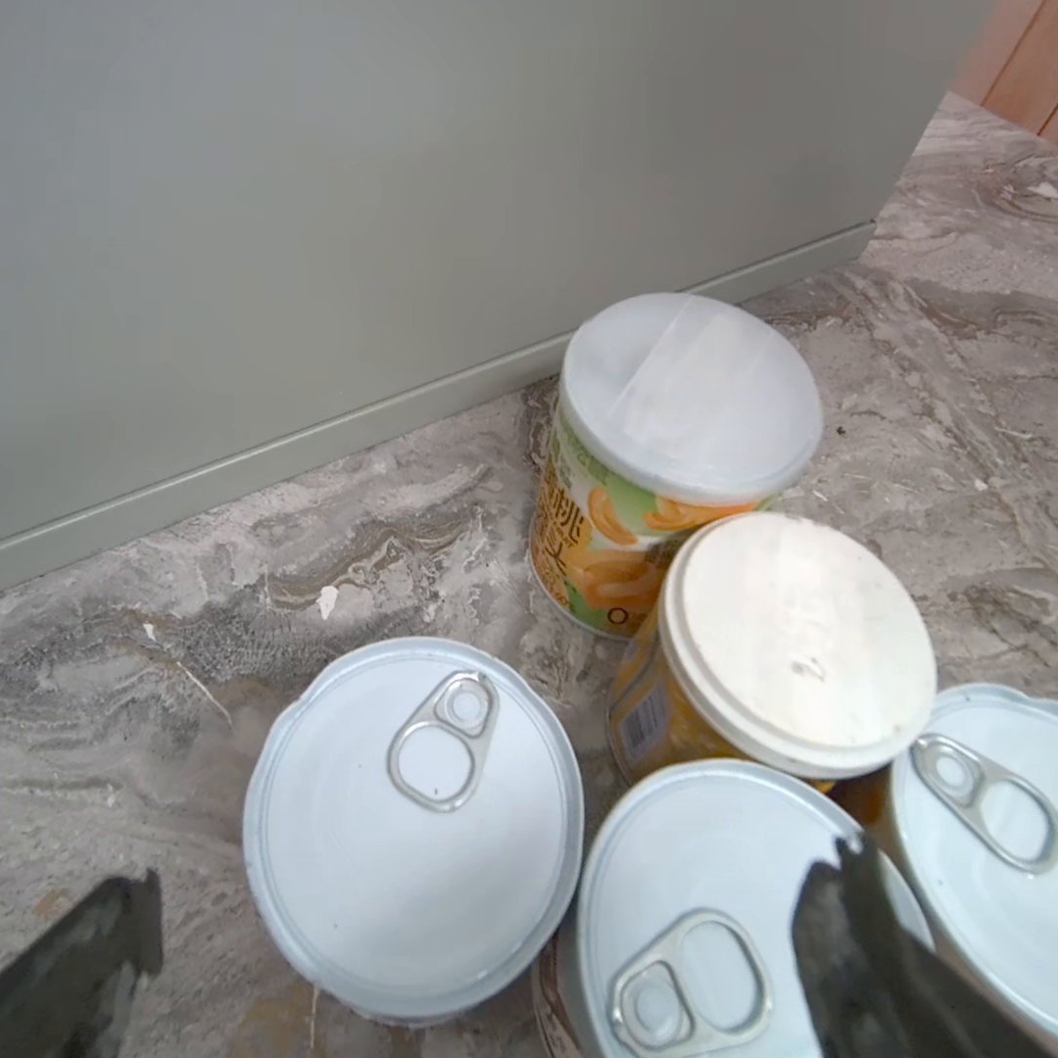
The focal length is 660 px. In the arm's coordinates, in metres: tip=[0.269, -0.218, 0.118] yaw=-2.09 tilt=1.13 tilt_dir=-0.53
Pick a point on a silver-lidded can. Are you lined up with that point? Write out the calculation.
Silver-lidded can: pixel (416, 782)
Spot straight below the gripper: (450, 960)
Offset right in the picture: about -0.008 m
Offset up in the picture: about 0.032 m
Picture right, in the arm's axes = (cos(yaw), sin(yaw)) = (cos(-2.09), sin(-2.09)) = (-0.496, -0.868)
Picture up, in the arm's axes = (-sin(yaw), cos(yaw)) = (0.868, -0.496)
Move = offset right * picture right + offset up * picture up = -0.008 * (-0.496, -0.868) + 0.032 * (0.868, -0.496) = (0.032, -0.009) m
Goal = tip + move = (0.269, -0.218) + (0.032, -0.009) = (0.301, -0.227) m
Length of the move = sqrt(0.032^2 + (-0.009)^2) = 0.033 m
Lined up (within 0.02 m)? 0.033 >= 0.02, so no
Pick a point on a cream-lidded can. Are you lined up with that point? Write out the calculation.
Cream-lidded can: pixel (691, 414)
Spot straight below the gripper: (450, 960)
Offset right in the picture: about 0.065 m
Offset up in the picture: about 0.118 m
Picture right, in the arm's axes = (cos(yaw), sin(yaw)) = (cos(-2.09), sin(-2.09)) = (-0.496, -0.868)
Picture up, in the arm's axes = (-sin(yaw), cos(yaw)) = (0.868, -0.496)
Move = offset right * picture right + offset up * picture up = 0.065 * (-0.496, -0.868) + 0.118 * (0.868, -0.496) = (0.070, -0.115) m
Goal = tip + move = (0.269, -0.218) + (0.070, -0.115) = (0.339, -0.333) m
Length of the move = sqrt(0.070^2 + (-0.115)^2) = 0.135 m
Lined up (within 0.02 m)? 0.135 >= 0.02, so no
